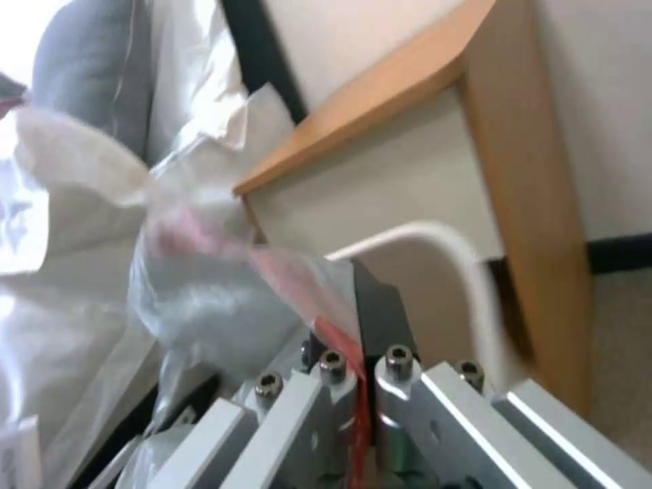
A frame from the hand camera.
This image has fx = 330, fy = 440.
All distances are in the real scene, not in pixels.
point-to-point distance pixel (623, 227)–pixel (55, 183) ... 32.6 inches.
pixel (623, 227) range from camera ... 22.2 inches.
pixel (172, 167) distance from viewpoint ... 22.2 inches.
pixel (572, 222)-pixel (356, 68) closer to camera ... Pixel (572, 222).
